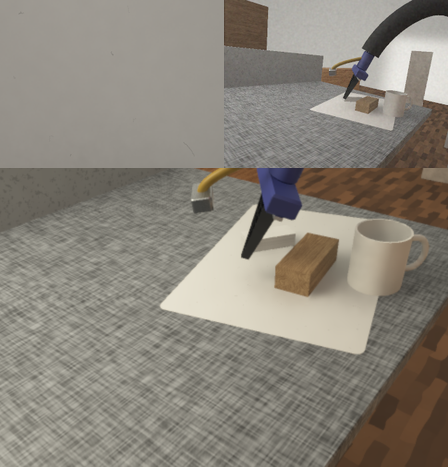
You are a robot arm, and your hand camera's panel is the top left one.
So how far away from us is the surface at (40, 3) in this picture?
Around 0.130 m.
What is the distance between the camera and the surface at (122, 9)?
Around 0.135 m.
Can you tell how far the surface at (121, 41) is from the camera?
Around 0.137 m.
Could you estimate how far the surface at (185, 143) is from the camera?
Around 0.147 m.
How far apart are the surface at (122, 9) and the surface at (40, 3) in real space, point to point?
Around 0.032 m.
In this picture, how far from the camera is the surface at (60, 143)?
Around 0.140 m.
